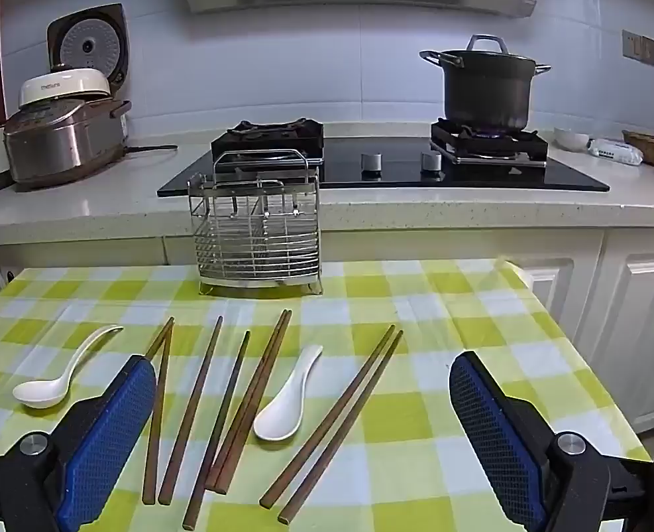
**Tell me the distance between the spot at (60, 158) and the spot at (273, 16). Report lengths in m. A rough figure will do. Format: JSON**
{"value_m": 0.65}

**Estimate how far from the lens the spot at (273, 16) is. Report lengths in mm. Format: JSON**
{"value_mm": 933}

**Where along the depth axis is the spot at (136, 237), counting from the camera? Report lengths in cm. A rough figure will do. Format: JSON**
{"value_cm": 56}

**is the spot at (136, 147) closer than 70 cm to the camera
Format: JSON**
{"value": false}

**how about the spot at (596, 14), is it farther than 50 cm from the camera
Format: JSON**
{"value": true}

